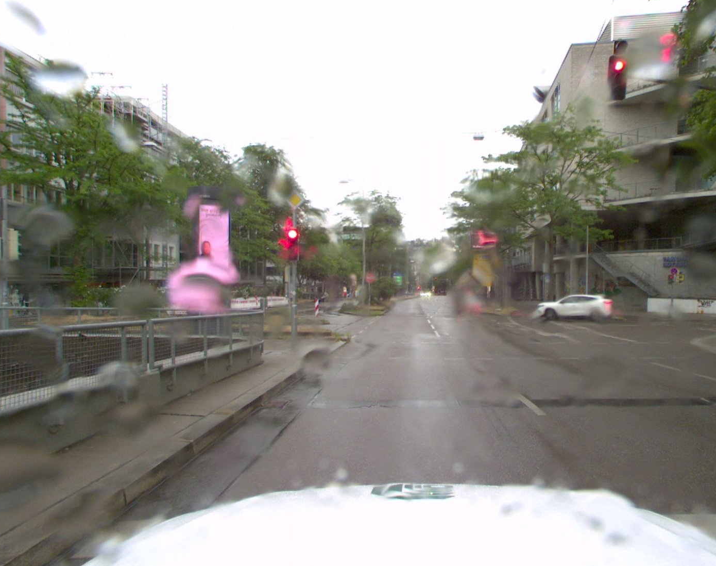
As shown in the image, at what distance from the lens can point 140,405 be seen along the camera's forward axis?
6.09 metres

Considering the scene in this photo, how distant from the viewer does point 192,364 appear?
759 cm

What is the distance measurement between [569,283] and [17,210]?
44.9m

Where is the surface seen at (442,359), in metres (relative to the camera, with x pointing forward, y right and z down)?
(11.84, 2.09, 1.81)

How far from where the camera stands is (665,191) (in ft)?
118

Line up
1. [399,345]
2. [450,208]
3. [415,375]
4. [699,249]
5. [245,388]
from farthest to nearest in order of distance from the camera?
[450,208] → [699,249] → [399,345] → [415,375] → [245,388]

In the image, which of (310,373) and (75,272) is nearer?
(310,373)

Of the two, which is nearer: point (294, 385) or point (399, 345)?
point (294, 385)

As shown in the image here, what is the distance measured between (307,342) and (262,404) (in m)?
8.49

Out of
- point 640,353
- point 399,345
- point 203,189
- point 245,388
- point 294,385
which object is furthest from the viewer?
point 203,189

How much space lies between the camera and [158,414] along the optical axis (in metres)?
6.26

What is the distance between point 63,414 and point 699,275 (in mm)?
41567

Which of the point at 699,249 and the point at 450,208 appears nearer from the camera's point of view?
the point at 699,249

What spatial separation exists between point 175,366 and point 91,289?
103 ft

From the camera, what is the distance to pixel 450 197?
4488 centimetres

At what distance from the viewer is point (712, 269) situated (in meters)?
34.6

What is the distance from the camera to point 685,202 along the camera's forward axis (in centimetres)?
3786

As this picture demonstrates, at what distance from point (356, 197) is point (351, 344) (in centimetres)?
3317

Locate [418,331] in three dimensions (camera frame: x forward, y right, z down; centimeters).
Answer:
(2047, 260, 200)

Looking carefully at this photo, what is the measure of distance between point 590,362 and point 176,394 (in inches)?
338

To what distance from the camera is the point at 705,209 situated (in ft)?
125

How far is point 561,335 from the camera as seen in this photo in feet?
59.8

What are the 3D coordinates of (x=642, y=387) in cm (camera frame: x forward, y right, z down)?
(764, 464, 168)
